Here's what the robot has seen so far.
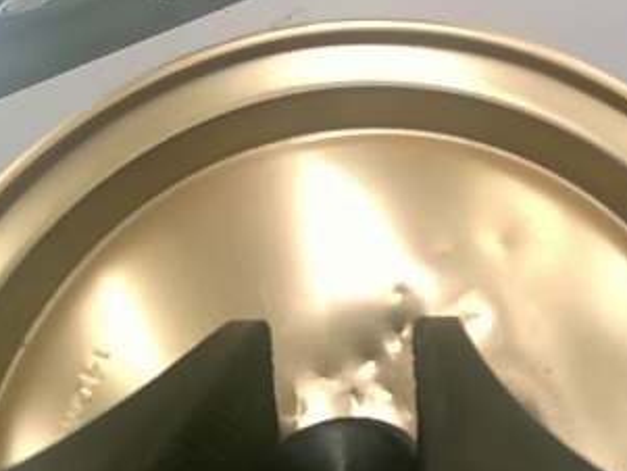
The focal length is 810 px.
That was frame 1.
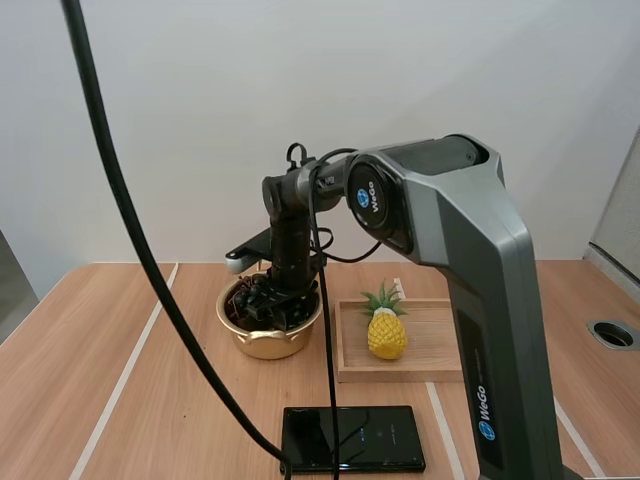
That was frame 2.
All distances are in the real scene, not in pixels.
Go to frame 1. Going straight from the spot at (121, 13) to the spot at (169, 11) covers 0.24 meters.
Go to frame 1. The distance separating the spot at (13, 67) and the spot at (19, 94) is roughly 4.16 meters.
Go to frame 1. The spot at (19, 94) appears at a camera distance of 0.47 meters.
